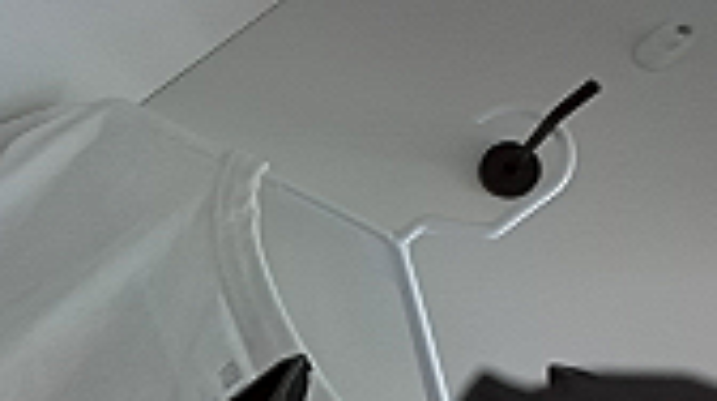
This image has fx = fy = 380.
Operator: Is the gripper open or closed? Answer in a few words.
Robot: It looks open.
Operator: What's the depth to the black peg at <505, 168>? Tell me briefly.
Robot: 30.8 cm.
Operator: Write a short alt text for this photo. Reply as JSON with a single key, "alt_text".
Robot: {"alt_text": "A pale garment on a white hanger, with the hanger's hook around a dark peg on a grey surface."}
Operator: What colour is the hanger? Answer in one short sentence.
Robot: The hanger is white.
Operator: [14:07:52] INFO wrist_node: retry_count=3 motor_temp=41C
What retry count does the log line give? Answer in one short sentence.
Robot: The log line gives a retry count of 3.
